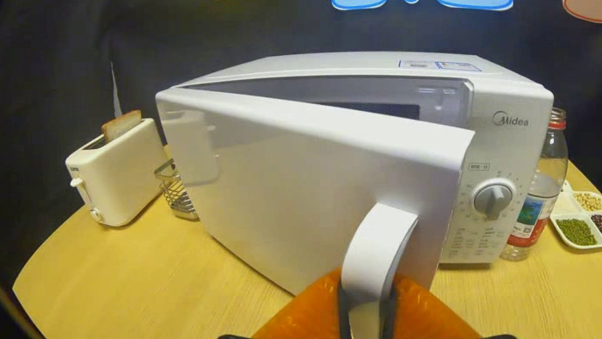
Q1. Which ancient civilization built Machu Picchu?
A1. the Inca

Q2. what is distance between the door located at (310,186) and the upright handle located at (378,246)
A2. Around 5.5 cm.

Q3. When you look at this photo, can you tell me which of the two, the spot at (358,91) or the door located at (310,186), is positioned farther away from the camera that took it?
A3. I'd go with the spot at (358,91).

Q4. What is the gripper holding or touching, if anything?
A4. the microwave door handle

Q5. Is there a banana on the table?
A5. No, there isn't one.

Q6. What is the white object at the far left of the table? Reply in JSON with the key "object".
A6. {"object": "toaster"}

